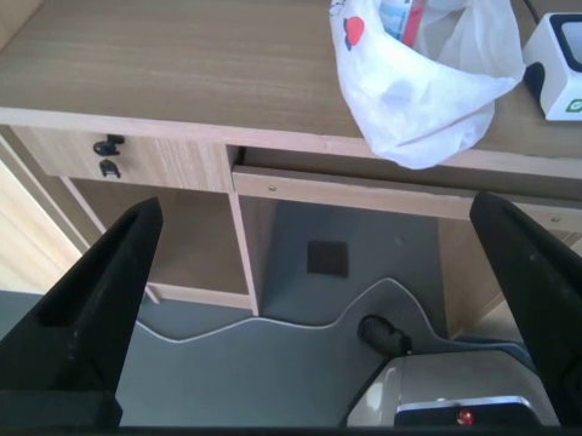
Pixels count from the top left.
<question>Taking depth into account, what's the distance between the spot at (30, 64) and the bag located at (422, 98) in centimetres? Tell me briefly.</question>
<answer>approx 45.9cm</answer>
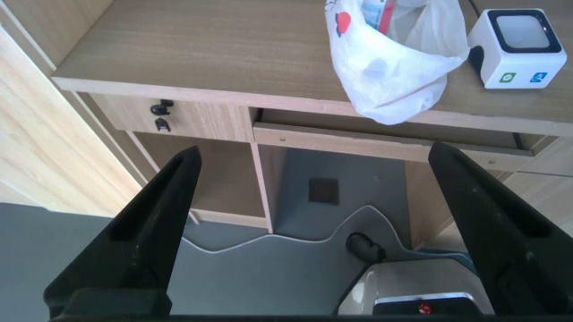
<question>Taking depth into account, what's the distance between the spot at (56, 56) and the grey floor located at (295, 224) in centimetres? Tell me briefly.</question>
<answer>approx 76.5cm</answer>
